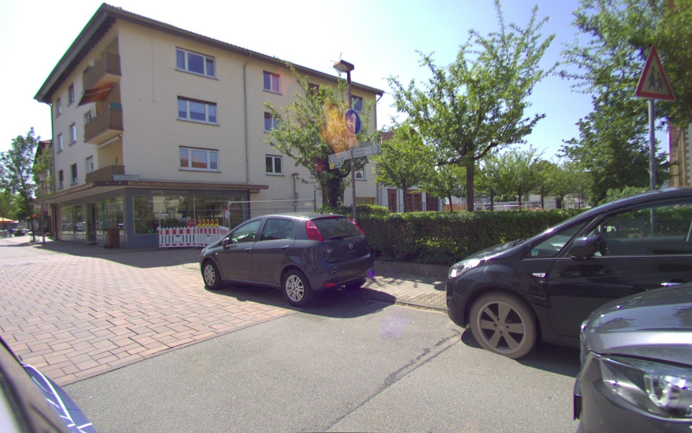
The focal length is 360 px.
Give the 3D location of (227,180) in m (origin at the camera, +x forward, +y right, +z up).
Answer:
(22.79, -7.17, 2.16)

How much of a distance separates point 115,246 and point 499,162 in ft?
61.5

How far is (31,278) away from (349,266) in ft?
28.9

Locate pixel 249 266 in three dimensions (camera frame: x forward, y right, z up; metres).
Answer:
(6.33, -1.60, -0.87)

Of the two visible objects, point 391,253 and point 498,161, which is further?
point 498,161

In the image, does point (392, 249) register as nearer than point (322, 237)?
No

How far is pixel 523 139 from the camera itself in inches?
260

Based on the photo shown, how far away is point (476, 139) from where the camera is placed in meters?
7.37

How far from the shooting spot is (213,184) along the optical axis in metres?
22.1

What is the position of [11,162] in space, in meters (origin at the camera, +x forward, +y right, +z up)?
(29.14, -26.69, 4.15)

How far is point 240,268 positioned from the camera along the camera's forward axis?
6.60 meters

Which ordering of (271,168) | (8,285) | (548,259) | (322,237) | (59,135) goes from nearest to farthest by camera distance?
(548,259)
(322,237)
(8,285)
(271,168)
(59,135)

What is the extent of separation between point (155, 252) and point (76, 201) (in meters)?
13.6

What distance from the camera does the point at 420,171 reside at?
1666cm

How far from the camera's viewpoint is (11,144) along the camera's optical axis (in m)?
28.7

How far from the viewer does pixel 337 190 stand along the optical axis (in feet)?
34.9

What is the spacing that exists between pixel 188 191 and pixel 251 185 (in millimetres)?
4089

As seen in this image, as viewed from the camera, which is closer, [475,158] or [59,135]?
[475,158]

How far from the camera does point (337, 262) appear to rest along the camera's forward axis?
5.63m

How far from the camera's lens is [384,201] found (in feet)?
107

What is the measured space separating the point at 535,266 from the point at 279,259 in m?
3.77

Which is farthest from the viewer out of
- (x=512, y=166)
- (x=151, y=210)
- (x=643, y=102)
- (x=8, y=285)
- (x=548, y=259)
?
(x=151, y=210)

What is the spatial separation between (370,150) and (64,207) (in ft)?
96.9
